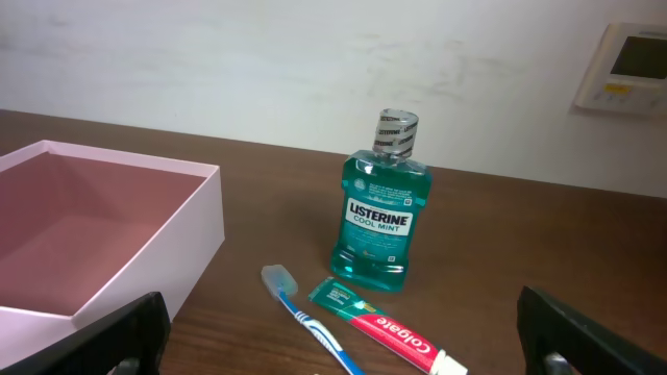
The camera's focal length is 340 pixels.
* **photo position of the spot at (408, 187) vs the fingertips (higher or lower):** higher
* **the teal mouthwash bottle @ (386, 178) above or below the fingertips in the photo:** above
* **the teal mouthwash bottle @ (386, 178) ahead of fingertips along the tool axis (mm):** 183
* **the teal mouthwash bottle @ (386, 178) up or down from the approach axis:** down
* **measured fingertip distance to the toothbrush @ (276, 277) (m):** 0.25
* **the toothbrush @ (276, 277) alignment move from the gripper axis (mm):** 53 to the left, 146 down
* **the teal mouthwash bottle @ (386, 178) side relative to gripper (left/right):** right
